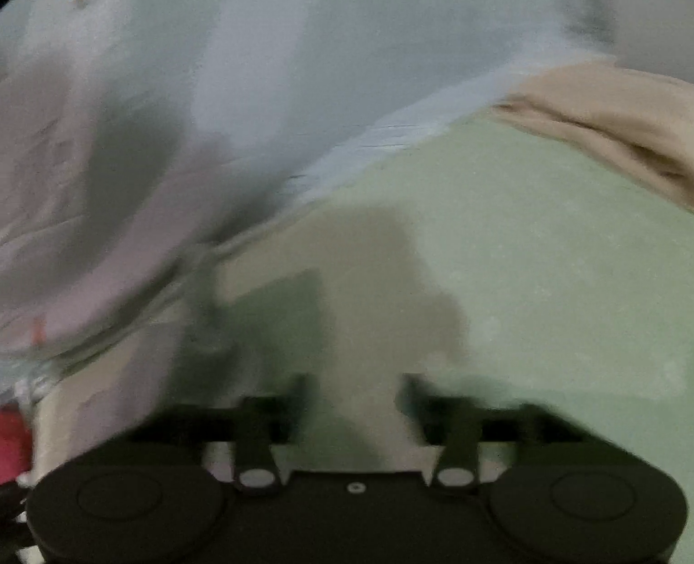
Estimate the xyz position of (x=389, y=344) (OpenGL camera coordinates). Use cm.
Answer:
(2.8, -4.2, -22.1)

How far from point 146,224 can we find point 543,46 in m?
0.589

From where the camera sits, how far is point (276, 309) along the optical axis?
295 millimetres

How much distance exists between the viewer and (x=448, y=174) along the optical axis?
30.1 cm

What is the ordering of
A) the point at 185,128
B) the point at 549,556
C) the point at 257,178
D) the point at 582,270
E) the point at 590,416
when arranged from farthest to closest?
the point at 257,178 > the point at 185,128 > the point at 582,270 > the point at 590,416 > the point at 549,556

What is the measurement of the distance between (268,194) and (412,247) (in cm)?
21.8

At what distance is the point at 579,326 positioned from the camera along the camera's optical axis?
165 mm

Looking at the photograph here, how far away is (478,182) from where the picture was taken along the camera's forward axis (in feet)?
0.910

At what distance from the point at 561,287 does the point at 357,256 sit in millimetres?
165

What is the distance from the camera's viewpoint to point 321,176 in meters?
0.387

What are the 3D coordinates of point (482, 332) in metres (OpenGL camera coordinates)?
(0.083, -0.031, -0.195)

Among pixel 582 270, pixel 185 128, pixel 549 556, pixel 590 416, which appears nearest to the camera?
pixel 549 556

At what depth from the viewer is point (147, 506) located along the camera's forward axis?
0.133 feet

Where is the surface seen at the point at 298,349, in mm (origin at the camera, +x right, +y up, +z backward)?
(-38, -51, -254)

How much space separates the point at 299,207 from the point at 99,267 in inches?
10.98

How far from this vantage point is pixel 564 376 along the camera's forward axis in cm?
15.4

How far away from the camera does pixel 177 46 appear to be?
0.248 m

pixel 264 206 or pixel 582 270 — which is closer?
pixel 582 270

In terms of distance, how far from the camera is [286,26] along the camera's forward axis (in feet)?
0.901

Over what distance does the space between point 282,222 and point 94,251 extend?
25.3cm

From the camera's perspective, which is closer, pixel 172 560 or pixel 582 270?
pixel 172 560

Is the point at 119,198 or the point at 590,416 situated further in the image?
the point at 119,198

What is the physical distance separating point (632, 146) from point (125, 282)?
1.926 ft
